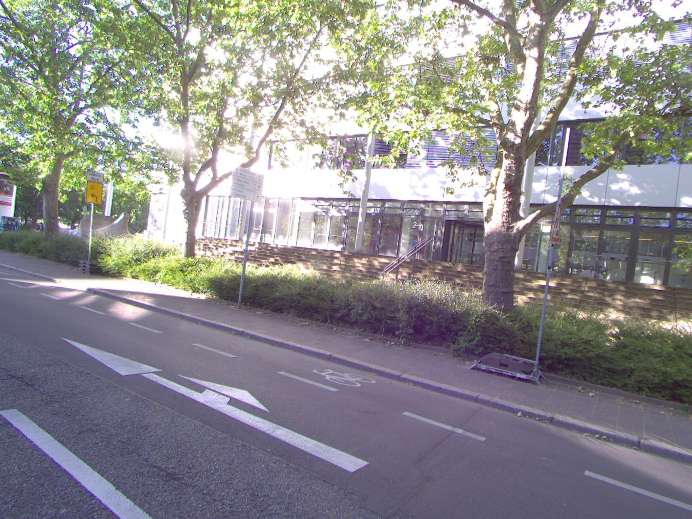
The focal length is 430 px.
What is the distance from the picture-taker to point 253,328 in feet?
29.9

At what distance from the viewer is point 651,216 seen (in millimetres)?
21062

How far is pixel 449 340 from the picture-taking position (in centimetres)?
838

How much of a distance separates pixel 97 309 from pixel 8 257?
42.6 feet

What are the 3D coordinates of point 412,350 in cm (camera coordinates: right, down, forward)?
(132, 173, 837)

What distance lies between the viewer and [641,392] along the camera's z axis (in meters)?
6.53

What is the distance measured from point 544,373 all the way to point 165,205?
35.1 meters

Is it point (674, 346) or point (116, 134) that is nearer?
point (674, 346)

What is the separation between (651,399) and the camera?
6328mm

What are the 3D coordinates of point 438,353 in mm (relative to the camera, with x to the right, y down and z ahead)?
(1828, 1778, 8259)

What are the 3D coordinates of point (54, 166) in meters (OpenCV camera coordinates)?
(-12.91, -3.95, 19.76)

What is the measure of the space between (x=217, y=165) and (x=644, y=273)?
19737 mm

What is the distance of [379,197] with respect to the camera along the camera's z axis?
24.6 meters

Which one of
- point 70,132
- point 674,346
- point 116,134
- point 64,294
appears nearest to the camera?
point 674,346

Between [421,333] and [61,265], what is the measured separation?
51.2 ft

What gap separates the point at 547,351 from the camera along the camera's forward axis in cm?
733

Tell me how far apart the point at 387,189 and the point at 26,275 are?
1669cm

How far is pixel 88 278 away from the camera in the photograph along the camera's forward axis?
14.7 meters

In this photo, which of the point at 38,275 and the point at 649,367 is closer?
the point at 649,367

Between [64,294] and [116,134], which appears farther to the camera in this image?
[116,134]

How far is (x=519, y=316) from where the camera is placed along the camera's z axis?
8.36 meters

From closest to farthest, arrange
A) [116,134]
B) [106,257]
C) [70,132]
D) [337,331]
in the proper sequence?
[337,331]
[106,257]
[70,132]
[116,134]

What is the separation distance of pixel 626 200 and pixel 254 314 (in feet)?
53.0
